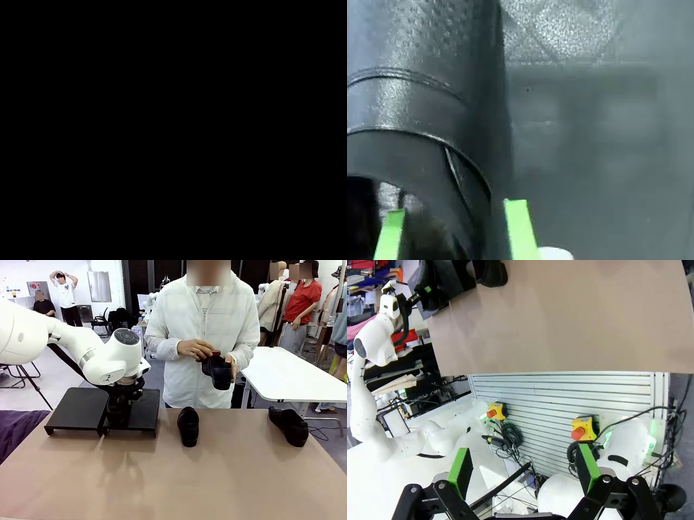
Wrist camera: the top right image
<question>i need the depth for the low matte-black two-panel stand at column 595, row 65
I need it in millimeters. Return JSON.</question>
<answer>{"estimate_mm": 212}</answer>
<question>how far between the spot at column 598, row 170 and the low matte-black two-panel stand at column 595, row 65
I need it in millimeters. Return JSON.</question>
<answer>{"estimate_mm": 57}</answer>
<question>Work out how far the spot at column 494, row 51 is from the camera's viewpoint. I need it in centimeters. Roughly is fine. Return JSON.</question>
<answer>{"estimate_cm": 17}</answer>
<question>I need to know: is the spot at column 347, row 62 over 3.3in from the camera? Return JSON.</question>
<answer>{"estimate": true}</answer>
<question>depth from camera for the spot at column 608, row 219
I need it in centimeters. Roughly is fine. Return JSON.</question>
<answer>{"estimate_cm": 22}</answer>
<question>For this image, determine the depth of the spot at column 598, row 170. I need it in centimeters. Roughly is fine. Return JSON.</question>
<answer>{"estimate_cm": 22}</answer>
